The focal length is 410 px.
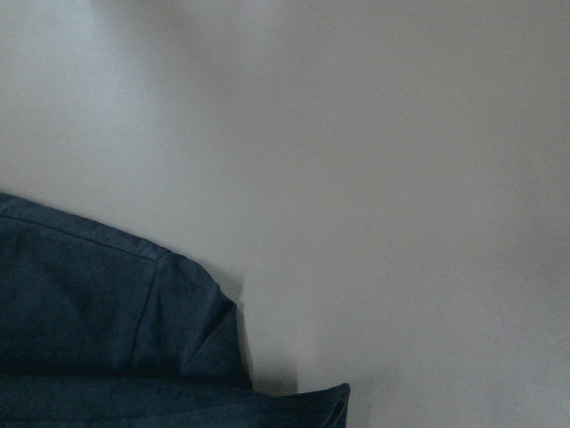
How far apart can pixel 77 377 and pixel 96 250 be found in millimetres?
72

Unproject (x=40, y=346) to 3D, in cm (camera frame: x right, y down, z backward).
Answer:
(-13.6, 7.4, -22.7)

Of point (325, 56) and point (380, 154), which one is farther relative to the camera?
point (325, 56)

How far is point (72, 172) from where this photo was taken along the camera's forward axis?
10.92 inches

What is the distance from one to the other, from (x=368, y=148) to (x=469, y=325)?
128 millimetres

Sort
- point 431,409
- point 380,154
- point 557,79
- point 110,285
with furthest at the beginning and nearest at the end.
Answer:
point 557,79, point 380,154, point 110,285, point 431,409

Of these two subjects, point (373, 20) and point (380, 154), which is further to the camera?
point (373, 20)

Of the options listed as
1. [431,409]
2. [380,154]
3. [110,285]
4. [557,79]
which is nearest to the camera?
[431,409]

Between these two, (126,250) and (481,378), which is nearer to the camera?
(481,378)

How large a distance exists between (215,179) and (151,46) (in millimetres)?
128

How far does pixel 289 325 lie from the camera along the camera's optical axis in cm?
23.5

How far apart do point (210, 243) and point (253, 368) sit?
0.078 metres

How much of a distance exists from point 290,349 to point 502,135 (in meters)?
0.202

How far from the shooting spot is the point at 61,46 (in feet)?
1.041

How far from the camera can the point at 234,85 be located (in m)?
0.304

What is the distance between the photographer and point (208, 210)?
0.865 ft

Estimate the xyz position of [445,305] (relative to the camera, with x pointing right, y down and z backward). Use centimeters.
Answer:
(9.3, 5.4, -23.9)

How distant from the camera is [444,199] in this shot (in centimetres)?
26.5

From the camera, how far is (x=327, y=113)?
29.3 cm

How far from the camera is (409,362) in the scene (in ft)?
0.745

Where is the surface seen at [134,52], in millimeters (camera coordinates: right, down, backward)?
(-117, -123, -316)

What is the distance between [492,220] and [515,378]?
0.303 ft

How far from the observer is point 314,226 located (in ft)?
0.852
